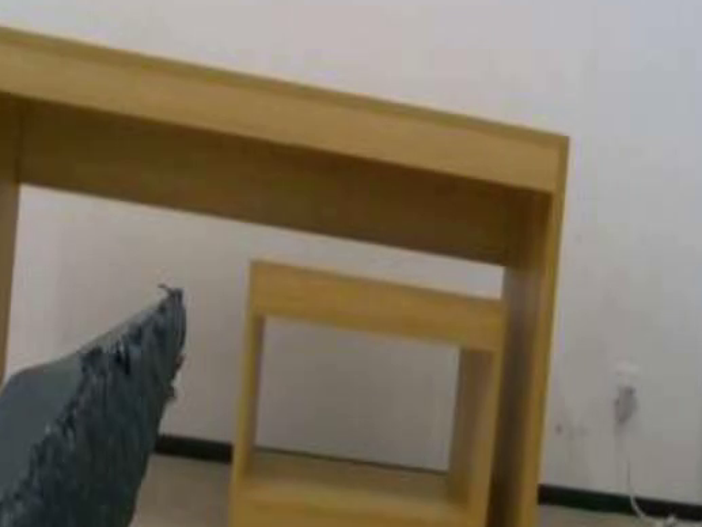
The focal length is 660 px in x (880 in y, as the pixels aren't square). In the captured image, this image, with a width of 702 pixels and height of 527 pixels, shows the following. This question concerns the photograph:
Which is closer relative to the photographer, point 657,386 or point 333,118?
point 333,118

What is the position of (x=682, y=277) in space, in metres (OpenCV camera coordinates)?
(1.091, 0.034, 2.071)

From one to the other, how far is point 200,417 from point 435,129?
1.014m

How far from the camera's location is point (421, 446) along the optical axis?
198.6 centimetres

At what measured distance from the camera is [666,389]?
2.061 m

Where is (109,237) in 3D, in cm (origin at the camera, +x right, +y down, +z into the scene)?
(-71.1, -5.5, 200.1)

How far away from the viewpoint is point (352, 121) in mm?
1408

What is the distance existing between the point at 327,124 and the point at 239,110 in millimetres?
183

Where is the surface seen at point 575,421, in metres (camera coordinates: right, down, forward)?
(0.725, 0.384, 2.045)

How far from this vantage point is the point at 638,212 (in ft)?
6.767

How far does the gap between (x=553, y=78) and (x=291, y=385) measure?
1.085 metres

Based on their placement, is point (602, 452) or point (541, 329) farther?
point (602, 452)

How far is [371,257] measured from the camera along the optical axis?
79.90 inches

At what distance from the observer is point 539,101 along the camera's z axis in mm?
2040

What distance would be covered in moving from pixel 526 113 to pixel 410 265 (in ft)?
1.672

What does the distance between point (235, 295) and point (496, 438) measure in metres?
0.858

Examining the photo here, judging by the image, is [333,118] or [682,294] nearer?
[333,118]

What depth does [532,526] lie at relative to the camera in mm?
1385

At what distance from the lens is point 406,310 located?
142.4 cm

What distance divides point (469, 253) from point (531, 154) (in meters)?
0.364

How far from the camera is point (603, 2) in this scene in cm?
205.0
